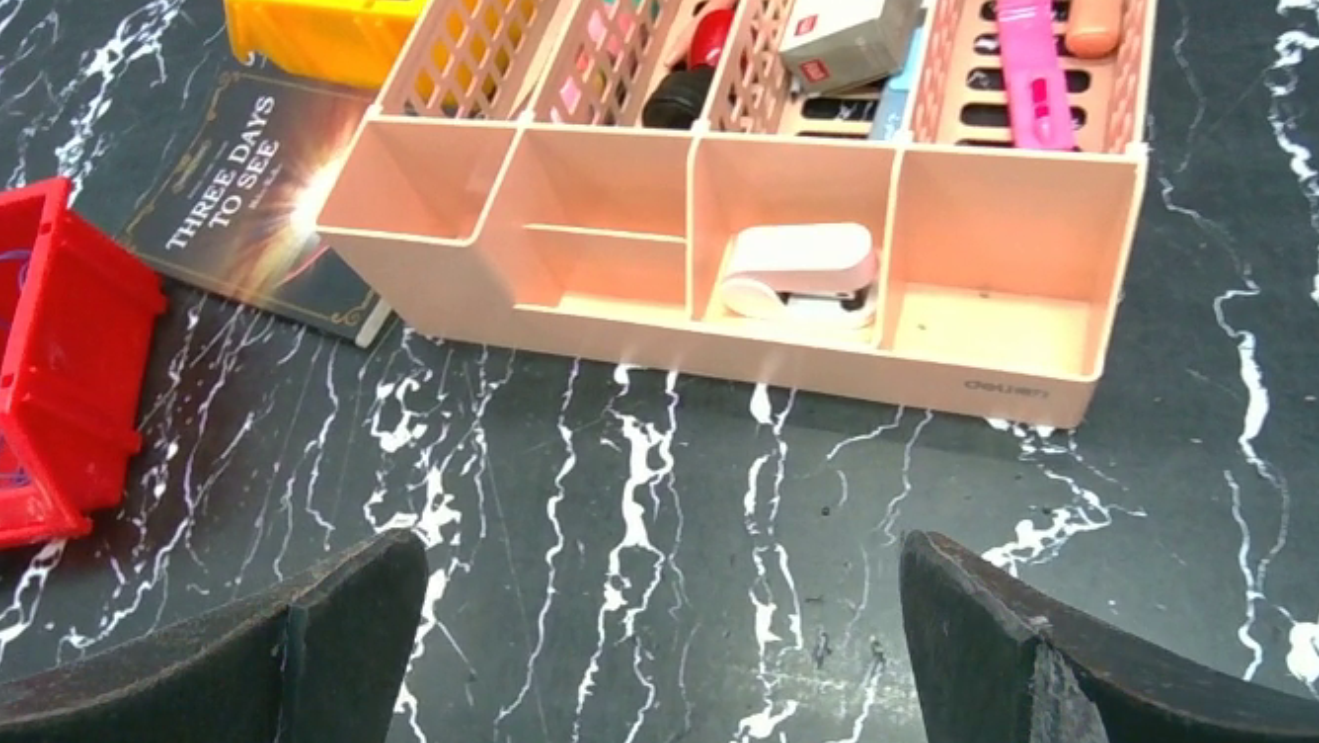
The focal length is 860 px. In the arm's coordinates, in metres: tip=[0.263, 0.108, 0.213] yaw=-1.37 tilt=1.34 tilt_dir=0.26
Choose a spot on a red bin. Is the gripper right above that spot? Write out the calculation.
Red bin: at (32, 386)
Spot straight below the gripper: (807, 721)
Gap right in the image ≈ -0.338 m
Gap up in the image ≈ 0.154 m
Image right, in the arm's axes = (cos(yaw), sin(yaw)) = (cos(-1.37), sin(-1.37)) = (0.199, -0.980)
Image up, in the arm's axes = (-sin(yaw), cos(yaw)) = (0.980, 0.199)
Move = gap right × image right + gap up × image up = -0.338 × (0.199, -0.980) + 0.154 × (0.980, 0.199) = (0.084, 0.362) m
Target = tip + move = (0.263, 0.108) + (0.084, 0.362) = (0.347, 0.470) m
Length of the move = √(0.084² + 0.362²) = 0.372 m
Lined up (within 0.02 m)? 0.372 ≥ 0.02, so no
